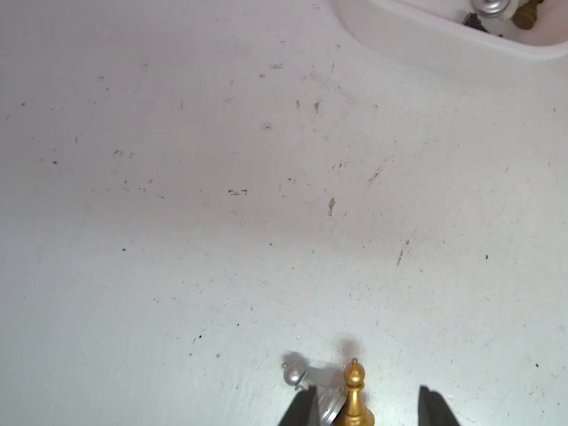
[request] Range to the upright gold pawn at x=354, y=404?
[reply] It's roughly 0.202 metres from the lens.
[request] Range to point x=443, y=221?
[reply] It's roughly 0.214 metres from the lens.
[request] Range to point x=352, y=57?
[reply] It's roughly 0.229 metres from the lens.
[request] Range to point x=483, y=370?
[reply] It's roughly 0.204 metres from the lens.
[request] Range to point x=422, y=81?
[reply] It's roughly 0.223 metres from the lens.
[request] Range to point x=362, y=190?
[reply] It's roughly 0.221 metres from the lens.
